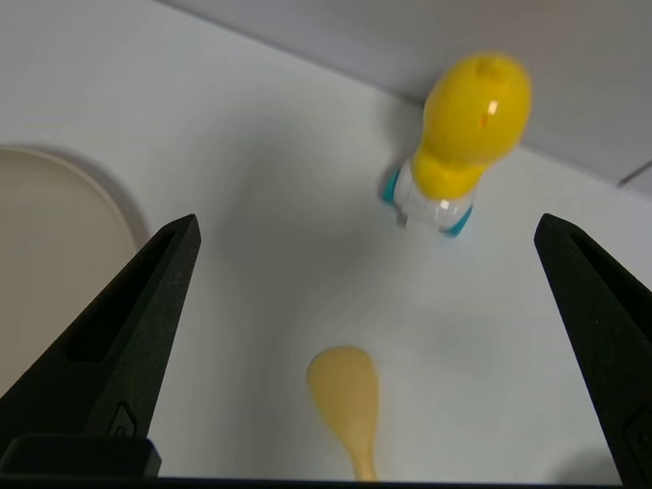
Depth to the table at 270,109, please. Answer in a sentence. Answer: The depth is 34.4 centimetres.
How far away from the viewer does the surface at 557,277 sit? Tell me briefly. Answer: Roughly 11.5 centimetres from the viewpoint.
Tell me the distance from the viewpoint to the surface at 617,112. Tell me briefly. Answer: Approximately 26.7 centimetres.
